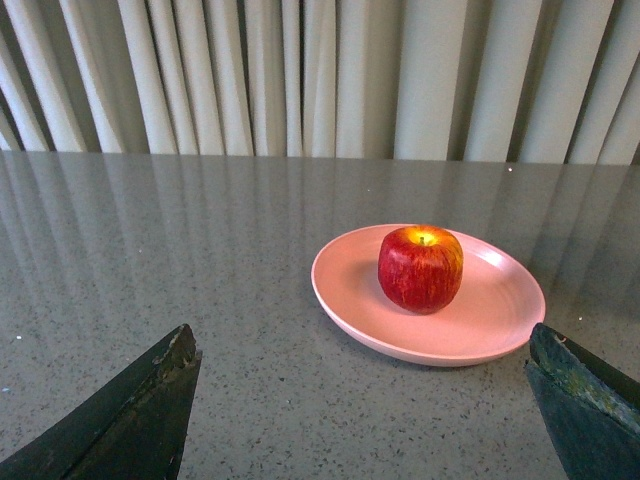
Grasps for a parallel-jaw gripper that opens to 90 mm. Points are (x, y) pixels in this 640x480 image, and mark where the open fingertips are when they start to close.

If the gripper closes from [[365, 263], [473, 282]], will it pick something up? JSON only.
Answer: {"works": true}

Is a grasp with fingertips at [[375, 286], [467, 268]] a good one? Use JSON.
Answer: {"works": true}

